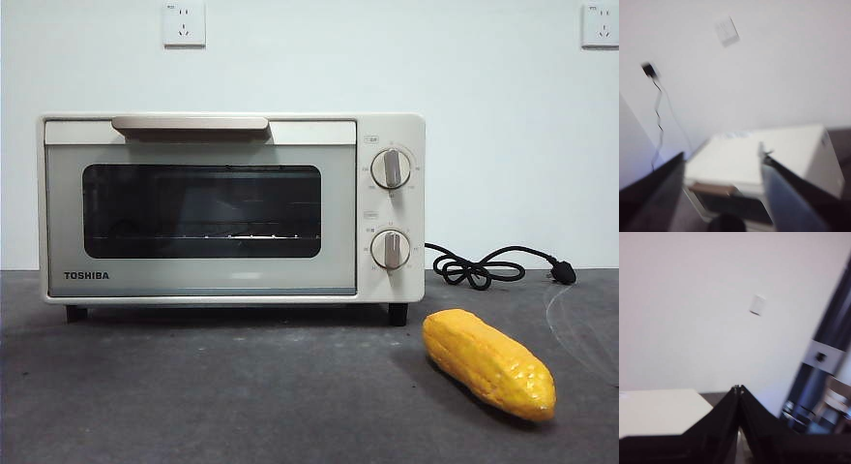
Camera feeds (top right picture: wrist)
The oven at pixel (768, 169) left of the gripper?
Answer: No.
